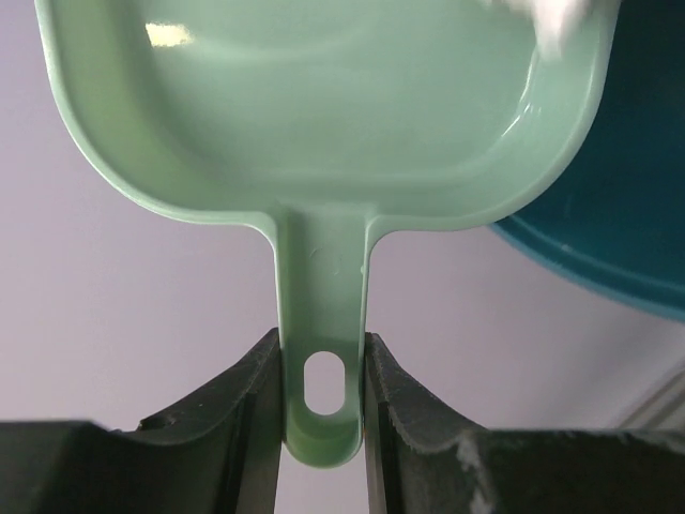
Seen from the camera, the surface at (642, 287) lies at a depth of 154 mm.
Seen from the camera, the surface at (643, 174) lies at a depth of 185 mm.
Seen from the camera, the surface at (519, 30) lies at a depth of 118 mm.
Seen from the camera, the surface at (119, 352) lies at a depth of 340 mm.
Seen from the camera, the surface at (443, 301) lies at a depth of 340 mm.
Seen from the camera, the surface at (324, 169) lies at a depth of 133 mm.
